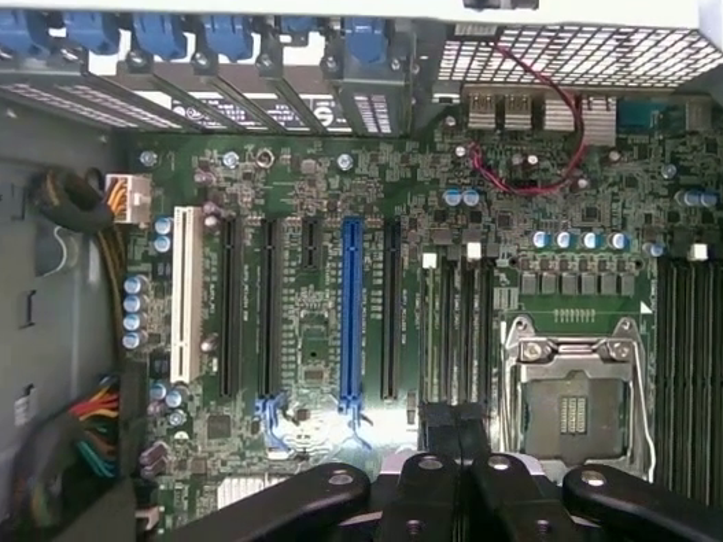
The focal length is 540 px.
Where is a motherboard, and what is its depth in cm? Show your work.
Pixel: (332, 284)
Endpoints: (128, 334), (656, 278)
Span in the image = sqrt((656 - 128)^2 + (334 - 278)^2) = 531 px
Physical span ≈ 27.6 cm
Depth = focal length * physical span / span in the image = 540 * 27.6 / 531 = 28.1 cm
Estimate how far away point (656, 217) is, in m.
0.291
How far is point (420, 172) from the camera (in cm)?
28.7
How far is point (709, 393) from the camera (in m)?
0.290
